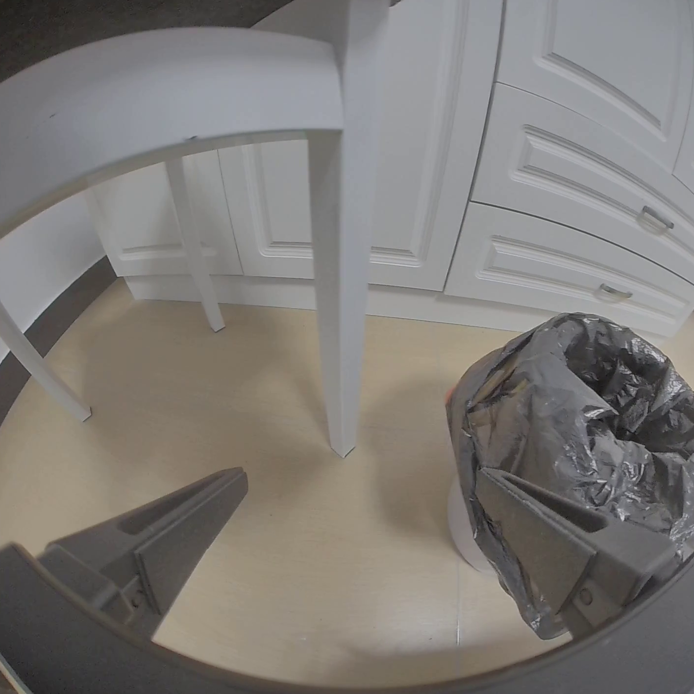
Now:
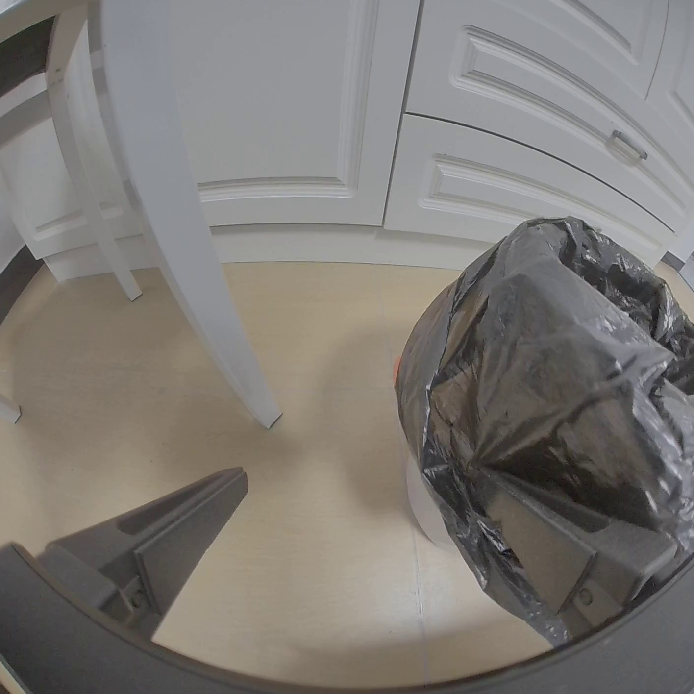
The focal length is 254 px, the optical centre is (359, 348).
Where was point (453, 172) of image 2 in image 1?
[505, 250]
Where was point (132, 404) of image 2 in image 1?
[216, 422]
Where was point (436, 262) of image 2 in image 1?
[485, 323]
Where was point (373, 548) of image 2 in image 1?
[420, 564]
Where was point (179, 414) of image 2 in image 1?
[260, 436]
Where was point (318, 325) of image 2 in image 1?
[383, 374]
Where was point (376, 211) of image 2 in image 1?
[439, 279]
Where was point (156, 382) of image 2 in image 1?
[240, 406]
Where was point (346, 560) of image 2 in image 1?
[397, 572]
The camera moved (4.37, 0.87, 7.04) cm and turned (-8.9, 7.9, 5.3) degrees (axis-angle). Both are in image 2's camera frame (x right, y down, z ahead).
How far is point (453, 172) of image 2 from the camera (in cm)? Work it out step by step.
Same point in image 1: (505, 250)
Lens distortion: too large to triangulate
Depth ≈ 31.9 cm
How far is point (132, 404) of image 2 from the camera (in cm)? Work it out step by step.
Same point in image 1: (216, 422)
Lens distortion: too large to triangulate
Depth ≈ 26.4 cm
